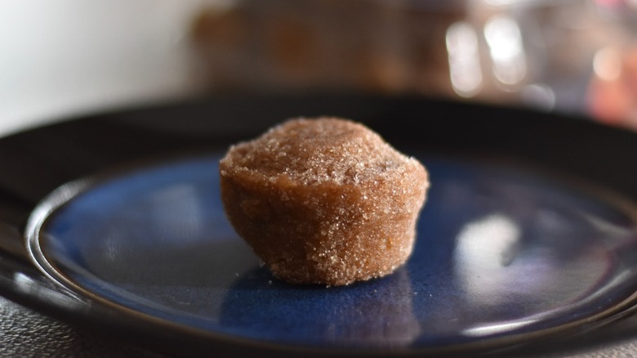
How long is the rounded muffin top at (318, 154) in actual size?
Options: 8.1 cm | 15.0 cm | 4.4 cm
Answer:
4.4 cm
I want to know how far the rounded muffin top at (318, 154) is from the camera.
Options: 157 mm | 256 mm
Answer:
256 mm
